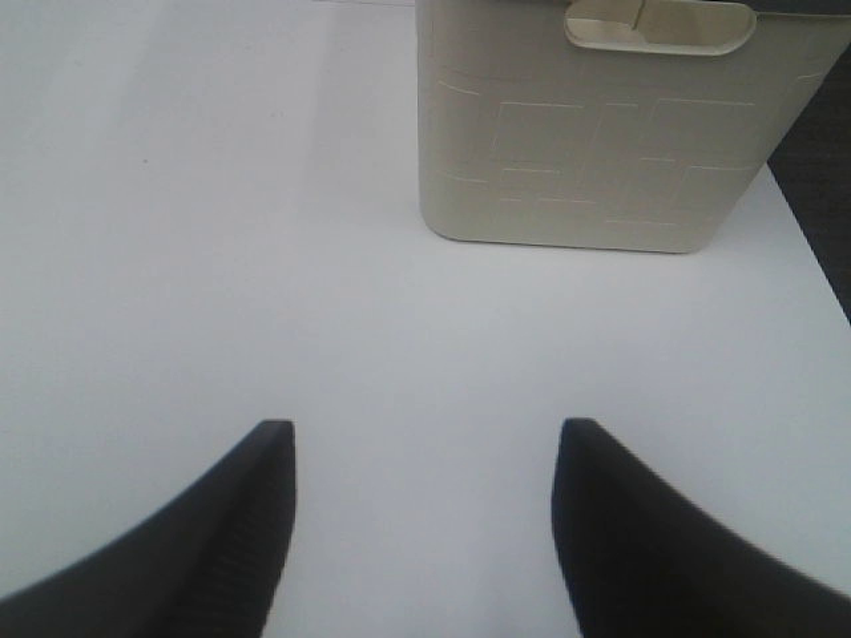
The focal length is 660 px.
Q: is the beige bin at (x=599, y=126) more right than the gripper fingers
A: yes
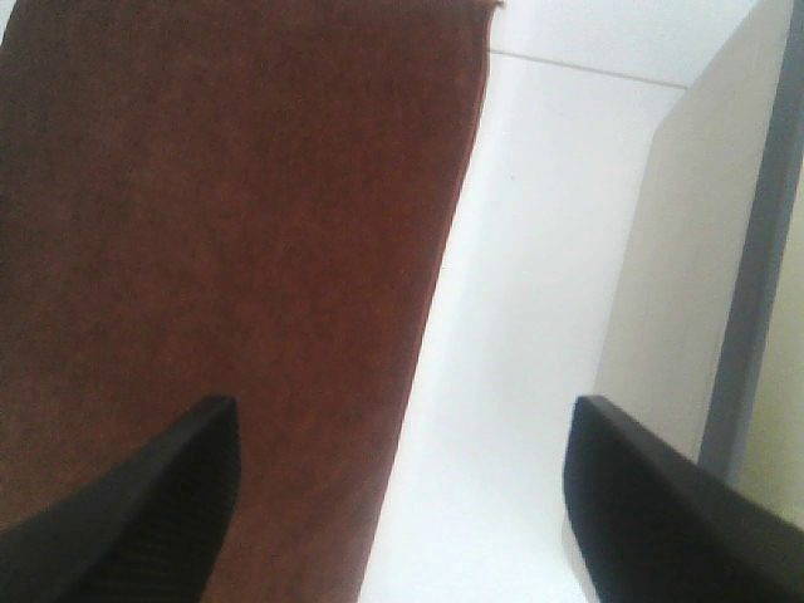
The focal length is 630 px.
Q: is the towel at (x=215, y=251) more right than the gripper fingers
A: no
